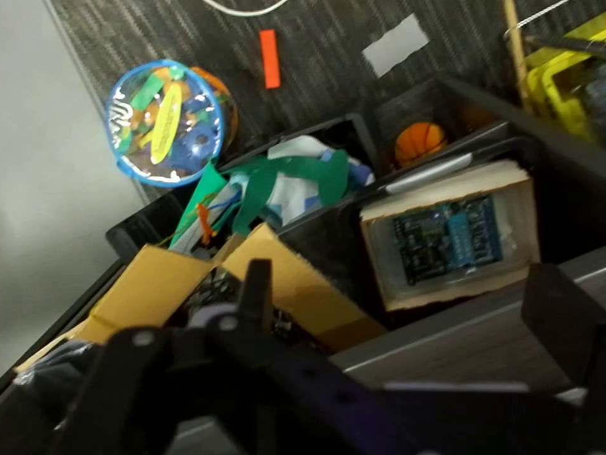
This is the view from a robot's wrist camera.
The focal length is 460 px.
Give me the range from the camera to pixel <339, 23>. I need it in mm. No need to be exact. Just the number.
1299
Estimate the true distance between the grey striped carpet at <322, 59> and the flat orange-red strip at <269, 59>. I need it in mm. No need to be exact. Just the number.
152
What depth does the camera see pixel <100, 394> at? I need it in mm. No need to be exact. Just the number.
90
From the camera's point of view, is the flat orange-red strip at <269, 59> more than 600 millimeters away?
yes
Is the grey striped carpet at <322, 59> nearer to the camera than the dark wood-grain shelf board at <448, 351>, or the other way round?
dark wood-grain shelf board
